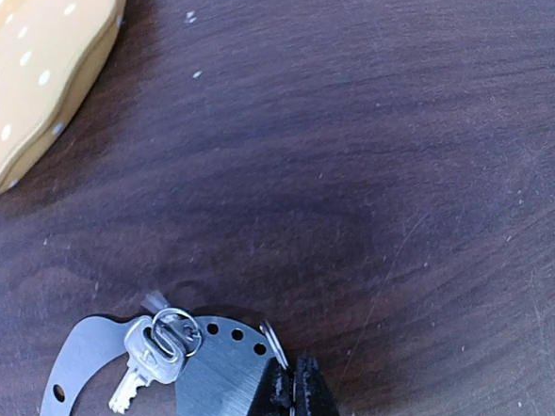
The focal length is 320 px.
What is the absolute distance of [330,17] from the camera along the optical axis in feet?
0.394

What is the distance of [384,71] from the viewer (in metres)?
0.114

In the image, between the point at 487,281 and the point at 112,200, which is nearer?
the point at 487,281

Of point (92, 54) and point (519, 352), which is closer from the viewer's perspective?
point (519, 352)

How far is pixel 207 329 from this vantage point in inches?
4.18

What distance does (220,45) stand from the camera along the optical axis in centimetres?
12.4

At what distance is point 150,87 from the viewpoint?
0.411ft

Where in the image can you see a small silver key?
[143,364]

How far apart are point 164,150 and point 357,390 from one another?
115 millimetres

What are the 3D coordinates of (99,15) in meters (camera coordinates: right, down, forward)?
(-0.082, -0.087, 0.112)

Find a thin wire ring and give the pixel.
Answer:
(276, 344)

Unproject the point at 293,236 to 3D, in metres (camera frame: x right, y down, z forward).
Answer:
(0.005, 0.010, 0.109)

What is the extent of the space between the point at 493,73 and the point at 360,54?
6.1 cm

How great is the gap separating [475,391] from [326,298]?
0.233ft

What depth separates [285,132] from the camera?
0.376ft

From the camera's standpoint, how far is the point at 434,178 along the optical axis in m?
0.106

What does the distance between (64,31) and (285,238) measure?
0.156 meters

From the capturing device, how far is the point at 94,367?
110 millimetres
